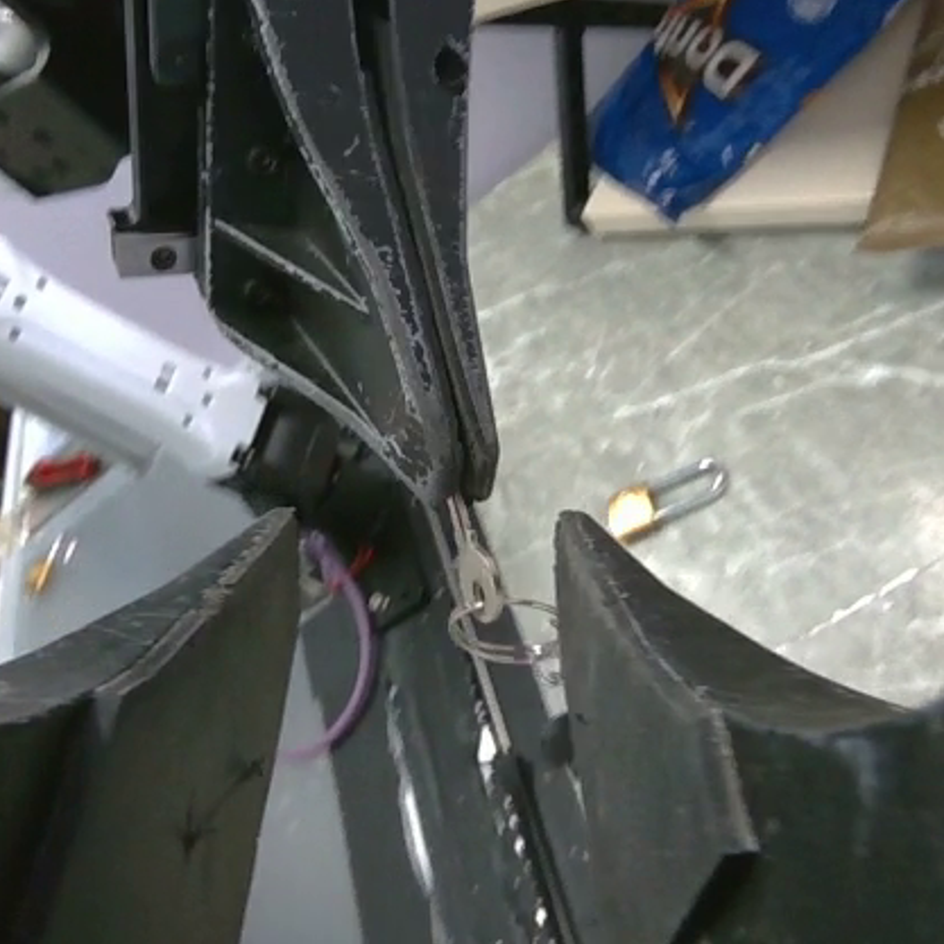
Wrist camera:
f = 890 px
Operator: In a 180-degree rotated copy of this photo, is the gripper to the right of the small brass padlock at column 634, row 512?
Robot: Yes
Operator: Compared with panning left, does panning the camera right carry less or more chance of the small brass padlock at column 634, row 512 blocking the middle of the view?
Robot: More
